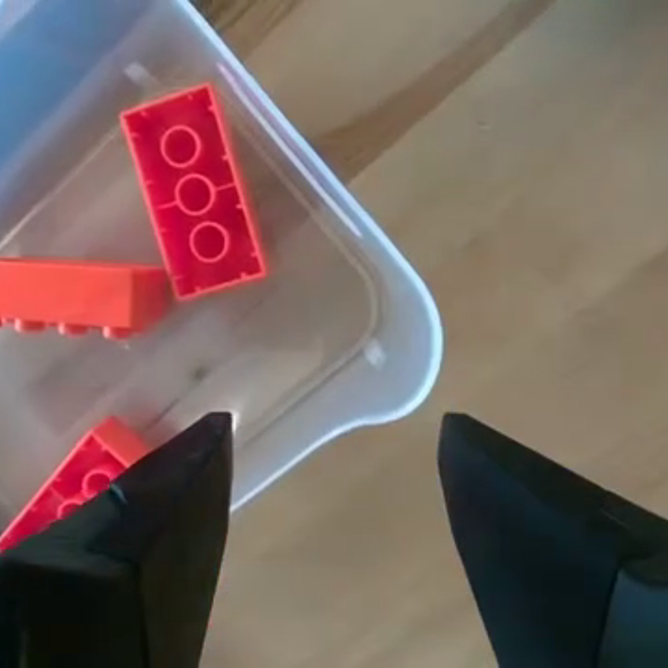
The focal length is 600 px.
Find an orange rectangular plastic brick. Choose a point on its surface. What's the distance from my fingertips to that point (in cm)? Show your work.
Where the fingertips would meet: at (347, 445), depth: about 11.0 cm
Orange rectangular plastic brick: at (71, 295), depth: about 19.5 cm
Ahead = object depth - fingertip depth = 19.5 - 11.0 = 8.5 cm
Right of the fingertips: about -8.2 cm
Down from the fingertips: about -3.3 cm
Straight-line distance = sqrt(ahead^2 + right^2 + down^2) = sqrt(8.5^2 + (-8.2)^2 + (-3.3)^2) = 12.3 cm
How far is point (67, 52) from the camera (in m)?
0.197
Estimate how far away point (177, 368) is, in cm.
23.1
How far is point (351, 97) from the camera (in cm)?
20.9
